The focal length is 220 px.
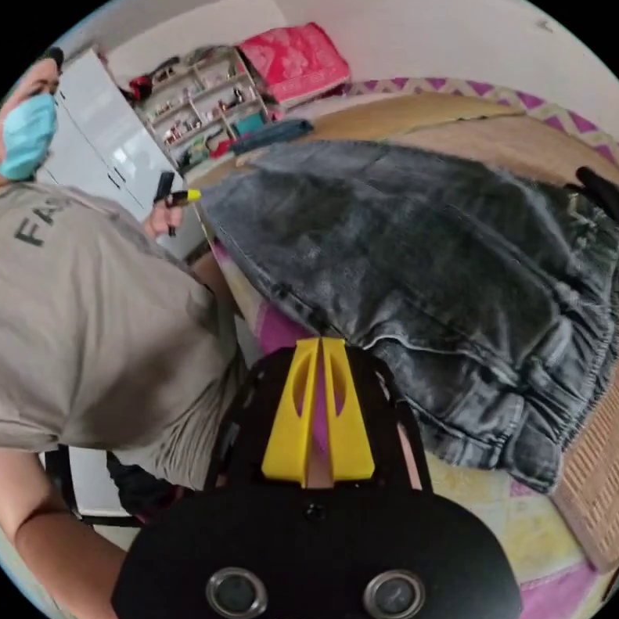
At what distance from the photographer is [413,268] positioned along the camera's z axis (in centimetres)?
23.8

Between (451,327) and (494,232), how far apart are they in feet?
0.530

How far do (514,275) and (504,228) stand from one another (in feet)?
0.358

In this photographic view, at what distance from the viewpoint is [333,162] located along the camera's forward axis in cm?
53.9

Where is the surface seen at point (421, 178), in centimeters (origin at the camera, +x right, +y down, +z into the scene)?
(21.0, -26.3, 36.8)

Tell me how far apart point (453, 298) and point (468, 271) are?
43 mm

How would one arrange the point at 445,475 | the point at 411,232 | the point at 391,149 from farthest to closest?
the point at 391,149
the point at 411,232
the point at 445,475

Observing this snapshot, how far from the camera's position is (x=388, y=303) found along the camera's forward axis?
224 mm

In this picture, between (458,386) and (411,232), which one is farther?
(411,232)

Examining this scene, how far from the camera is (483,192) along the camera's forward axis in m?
0.289

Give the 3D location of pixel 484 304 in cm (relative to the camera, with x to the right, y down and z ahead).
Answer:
(17.4, -1.1, 18.2)

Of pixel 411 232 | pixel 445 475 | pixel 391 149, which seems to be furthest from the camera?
pixel 391 149

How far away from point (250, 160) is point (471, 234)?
3.311ft

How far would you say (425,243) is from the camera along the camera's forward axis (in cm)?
25.1

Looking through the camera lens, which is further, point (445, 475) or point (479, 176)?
point (479, 176)

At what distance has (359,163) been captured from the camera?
0.492m

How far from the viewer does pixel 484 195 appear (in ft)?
0.935

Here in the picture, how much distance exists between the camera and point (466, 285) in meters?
0.203

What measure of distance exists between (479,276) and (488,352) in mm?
91

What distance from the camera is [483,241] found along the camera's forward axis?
217 mm

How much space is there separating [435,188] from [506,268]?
22.4 centimetres

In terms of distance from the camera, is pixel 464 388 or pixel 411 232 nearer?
pixel 464 388

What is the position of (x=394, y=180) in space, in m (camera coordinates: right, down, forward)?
(0.163, -0.261, 0.391)
